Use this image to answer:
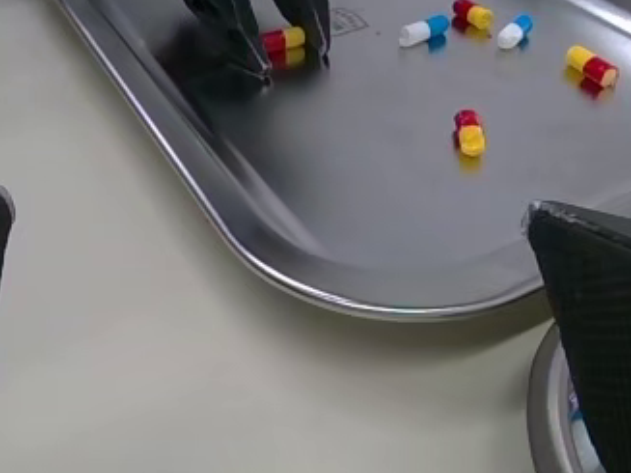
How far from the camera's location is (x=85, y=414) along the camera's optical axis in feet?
0.557

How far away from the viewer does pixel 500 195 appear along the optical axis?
0.733ft

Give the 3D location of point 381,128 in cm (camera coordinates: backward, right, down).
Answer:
(-24.7, 2.1, -3.5)

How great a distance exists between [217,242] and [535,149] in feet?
0.336

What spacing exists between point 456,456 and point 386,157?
0.333 ft

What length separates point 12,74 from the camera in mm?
277

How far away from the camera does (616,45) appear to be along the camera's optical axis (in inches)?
11.08

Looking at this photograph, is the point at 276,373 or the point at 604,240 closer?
the point at 604,240

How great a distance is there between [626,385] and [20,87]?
0.243m

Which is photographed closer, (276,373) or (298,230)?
(276,373)

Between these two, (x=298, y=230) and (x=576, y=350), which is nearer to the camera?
(x=576, y=350)

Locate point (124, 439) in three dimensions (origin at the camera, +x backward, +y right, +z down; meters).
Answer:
(-0.165, -0.042, 0.044)

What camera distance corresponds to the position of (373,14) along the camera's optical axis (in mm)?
302

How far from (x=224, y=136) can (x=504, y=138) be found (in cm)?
8.8

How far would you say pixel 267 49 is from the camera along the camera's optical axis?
28.0 centimetres

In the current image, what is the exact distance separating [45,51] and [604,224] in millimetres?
254

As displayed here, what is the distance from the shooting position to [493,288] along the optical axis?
163 millimetres

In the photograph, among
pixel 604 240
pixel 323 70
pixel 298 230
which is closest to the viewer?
pixel 604 240

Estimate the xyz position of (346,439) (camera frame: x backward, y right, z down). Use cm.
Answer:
(-16.5, 0.6, 4.2)

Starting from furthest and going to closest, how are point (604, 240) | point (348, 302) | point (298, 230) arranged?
1. point (298, 230)
2. point (348, 302)
3. point (604, 240)

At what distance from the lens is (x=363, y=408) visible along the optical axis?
17.0 centimetres

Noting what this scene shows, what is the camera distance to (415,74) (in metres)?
0.270

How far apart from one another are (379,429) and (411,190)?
8.2cm
